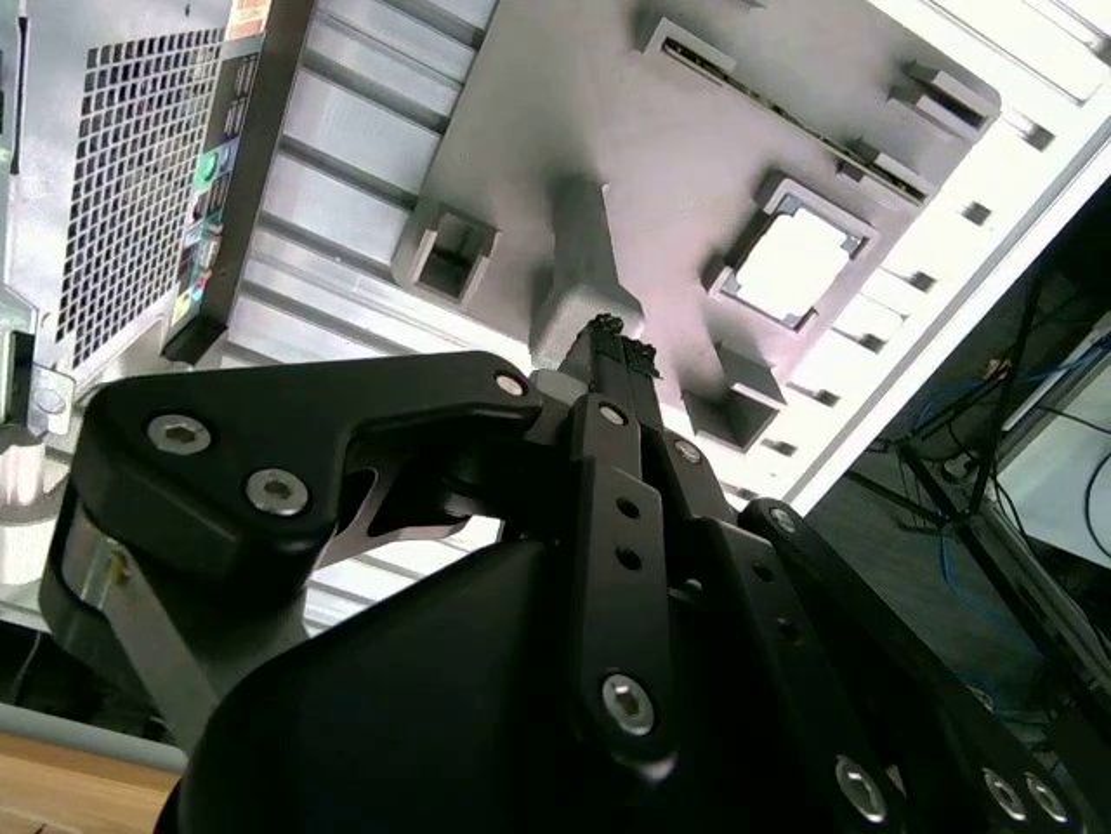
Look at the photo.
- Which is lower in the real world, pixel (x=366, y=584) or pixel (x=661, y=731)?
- pixel (x=366, y=584)
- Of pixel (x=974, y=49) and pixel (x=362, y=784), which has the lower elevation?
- pixel (x=974, y=49)
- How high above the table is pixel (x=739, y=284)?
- roughly 1.9 centimetres
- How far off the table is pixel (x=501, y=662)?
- roughly 29.1 centimetres
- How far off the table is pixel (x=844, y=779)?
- roughly 30.1 centimetres
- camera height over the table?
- roughly 33.6 centimetres
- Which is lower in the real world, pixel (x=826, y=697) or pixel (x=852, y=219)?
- pixel (x=852, y=219)
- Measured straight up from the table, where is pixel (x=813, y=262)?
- roughly 2.3 centimetres
